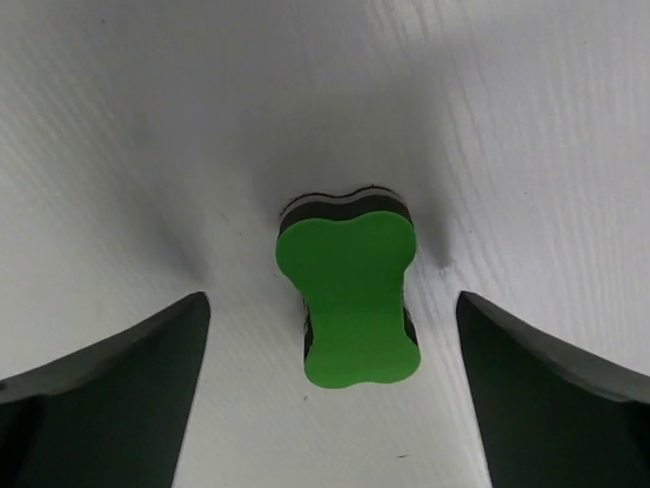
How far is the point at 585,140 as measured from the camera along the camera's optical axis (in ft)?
0.434

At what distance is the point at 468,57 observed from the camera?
119 mm

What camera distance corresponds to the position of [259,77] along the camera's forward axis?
0.121 m

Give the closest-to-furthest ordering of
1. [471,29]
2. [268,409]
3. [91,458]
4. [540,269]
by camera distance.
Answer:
[91,458] < [471,29] < [540,269] < [268,409]

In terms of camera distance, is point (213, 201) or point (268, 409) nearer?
point (213, 201)

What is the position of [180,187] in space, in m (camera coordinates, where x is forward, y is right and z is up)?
(0.139, -0.043, 0.017)

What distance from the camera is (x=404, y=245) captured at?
13.3 cm

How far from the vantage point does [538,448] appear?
0.290ft

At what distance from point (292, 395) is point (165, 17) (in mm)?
147

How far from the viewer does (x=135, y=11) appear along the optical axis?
0.112 metres

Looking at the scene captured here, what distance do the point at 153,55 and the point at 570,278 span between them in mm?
151

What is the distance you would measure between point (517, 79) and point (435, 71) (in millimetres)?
23

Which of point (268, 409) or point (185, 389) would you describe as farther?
point (268, 409)

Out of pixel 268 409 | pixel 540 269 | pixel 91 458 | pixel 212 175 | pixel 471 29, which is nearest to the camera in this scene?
pixel 91 458

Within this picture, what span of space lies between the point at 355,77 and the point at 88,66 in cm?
6.9

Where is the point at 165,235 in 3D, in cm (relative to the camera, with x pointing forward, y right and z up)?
(14.8, -5.1, 0.3)

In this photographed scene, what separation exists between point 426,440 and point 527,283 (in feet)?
0.323

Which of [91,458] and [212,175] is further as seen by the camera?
[212,175]

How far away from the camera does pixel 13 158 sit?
0.133 metres

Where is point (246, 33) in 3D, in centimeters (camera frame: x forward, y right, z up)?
(11.5, -2.0, 5.3)

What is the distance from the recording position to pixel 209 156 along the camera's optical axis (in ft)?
0.438

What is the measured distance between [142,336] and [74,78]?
7.1 cm

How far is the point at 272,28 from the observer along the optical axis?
11.5 centimetres
